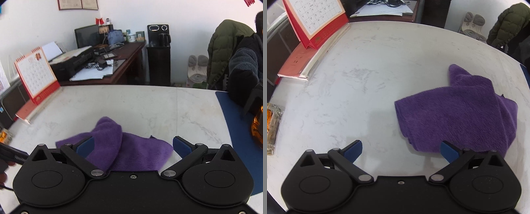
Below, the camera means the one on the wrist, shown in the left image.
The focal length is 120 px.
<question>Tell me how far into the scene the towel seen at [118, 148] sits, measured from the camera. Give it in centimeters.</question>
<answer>23.8 centimeters</answer>
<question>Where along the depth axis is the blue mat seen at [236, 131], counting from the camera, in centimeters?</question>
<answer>24.7 centimeters</answer>
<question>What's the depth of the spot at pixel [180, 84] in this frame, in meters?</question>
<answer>1.839 meters</answer>
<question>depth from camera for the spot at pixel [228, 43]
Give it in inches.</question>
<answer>23.9 inches</answer>
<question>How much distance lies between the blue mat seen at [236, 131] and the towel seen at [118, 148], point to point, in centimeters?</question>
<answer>31.9 centimeters</answer>
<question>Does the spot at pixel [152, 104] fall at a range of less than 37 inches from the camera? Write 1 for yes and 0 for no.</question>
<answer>1</answer>
